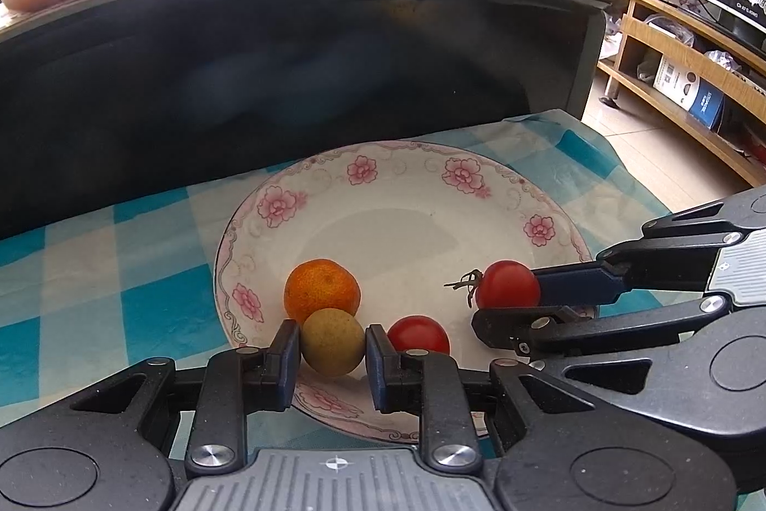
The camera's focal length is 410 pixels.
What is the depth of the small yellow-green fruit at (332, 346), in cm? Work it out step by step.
True size ≈ 2.5 cm
Opposite edges: (331, 308), (334, 377)
Apparent size = √((334 - 331)² + (377 - 308)²) = 69 px
Distance = focal length · true size / apparent size = 410 · 2.5 / 69 = 14.9 cm
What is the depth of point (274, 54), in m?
0.222
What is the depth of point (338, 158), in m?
0.239
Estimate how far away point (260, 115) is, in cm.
24.8
